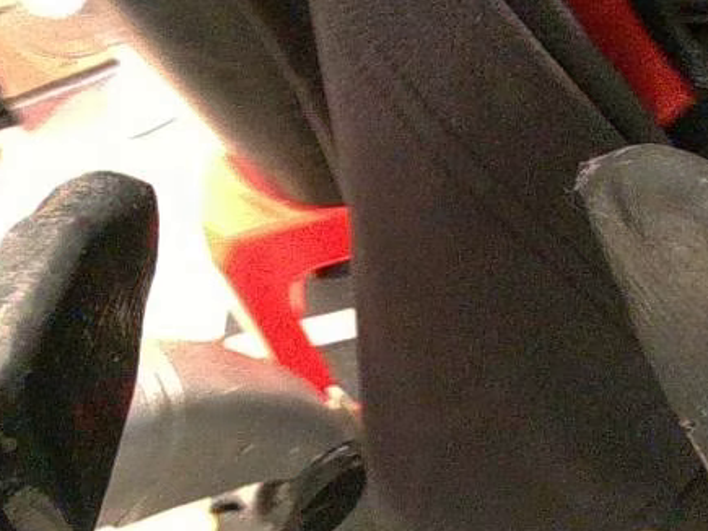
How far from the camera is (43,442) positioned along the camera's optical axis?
0.062 m

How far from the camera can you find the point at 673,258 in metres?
0.082

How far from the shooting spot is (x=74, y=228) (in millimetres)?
70

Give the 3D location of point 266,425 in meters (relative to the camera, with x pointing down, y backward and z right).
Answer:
(0.110, -0.461, -0.061)

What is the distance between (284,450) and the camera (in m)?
0.485

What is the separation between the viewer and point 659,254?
0.084 m

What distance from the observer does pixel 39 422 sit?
0.201ft

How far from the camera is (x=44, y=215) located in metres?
0.072

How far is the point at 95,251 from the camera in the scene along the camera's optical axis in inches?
2.81

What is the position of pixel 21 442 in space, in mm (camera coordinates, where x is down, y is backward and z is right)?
(16, -60, -30)

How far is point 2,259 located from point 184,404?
0.343m

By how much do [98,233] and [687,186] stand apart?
0.069 metres

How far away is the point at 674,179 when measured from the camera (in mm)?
81

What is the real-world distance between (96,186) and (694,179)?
0.238 ft

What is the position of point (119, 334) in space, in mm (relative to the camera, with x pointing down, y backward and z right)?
(8, -76, -27)

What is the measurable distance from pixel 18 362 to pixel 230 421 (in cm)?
38.4

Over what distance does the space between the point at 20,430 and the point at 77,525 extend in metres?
0.015
